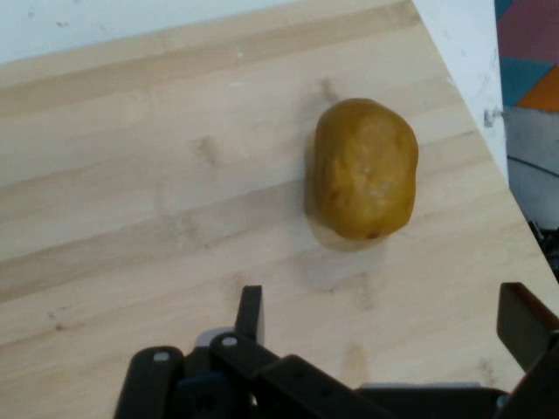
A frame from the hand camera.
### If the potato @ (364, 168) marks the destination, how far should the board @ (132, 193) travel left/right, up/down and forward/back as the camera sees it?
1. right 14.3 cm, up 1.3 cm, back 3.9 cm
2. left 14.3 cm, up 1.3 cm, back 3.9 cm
1.

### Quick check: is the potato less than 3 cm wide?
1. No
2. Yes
1.

